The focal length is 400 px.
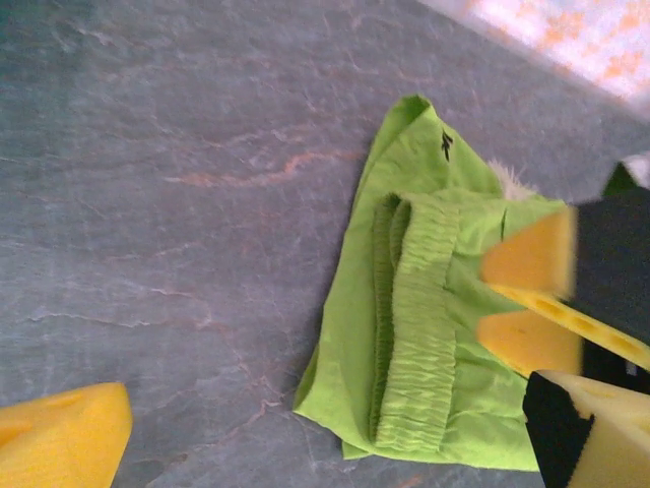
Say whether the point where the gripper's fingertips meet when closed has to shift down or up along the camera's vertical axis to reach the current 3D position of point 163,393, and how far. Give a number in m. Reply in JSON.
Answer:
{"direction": "down", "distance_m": 0.055}

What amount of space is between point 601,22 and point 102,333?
0.705 m

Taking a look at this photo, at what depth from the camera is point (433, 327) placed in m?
0.274

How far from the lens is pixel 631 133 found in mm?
643

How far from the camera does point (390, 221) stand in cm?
32.0

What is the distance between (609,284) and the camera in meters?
0.122

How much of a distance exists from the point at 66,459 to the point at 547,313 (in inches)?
5.81

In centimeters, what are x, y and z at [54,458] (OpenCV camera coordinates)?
(-4.7, 3.8, 7.0)

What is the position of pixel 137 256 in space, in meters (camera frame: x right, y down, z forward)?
(-0.117, 0.007, 0.254)

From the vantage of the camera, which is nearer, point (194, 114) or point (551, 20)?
point (194, 114)

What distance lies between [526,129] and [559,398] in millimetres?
507

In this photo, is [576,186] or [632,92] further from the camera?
[632,92]

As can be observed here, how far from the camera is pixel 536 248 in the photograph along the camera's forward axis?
14.0 cm

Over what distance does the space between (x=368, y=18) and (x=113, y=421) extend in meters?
0.452

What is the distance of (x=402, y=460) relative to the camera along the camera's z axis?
29.6 centimetres

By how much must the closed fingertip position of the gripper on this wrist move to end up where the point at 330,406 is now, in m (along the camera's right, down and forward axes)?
(0.006, 0.069, 0.163)

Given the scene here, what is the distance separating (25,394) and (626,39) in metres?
0.793

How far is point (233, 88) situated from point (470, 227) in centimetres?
21.9

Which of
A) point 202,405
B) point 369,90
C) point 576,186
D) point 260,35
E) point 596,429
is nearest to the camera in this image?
point 596,429

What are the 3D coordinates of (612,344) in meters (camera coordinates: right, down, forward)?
(0.097, 0.033, 0.130)

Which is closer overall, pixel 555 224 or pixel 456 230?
pixel 555 224

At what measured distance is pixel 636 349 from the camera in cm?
12.2

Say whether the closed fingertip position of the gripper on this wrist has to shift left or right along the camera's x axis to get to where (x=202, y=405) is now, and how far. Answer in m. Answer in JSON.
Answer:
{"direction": "left", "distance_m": 0.074}

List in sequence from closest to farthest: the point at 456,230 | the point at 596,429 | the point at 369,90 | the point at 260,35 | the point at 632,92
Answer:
the point at 596,429
the point at 456,230
the point at 260,35
the point at 369,90
the point at 632,92

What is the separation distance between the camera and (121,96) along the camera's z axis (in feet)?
0.919

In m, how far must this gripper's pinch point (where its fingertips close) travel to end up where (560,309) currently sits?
0.093

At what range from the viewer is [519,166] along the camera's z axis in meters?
0.473
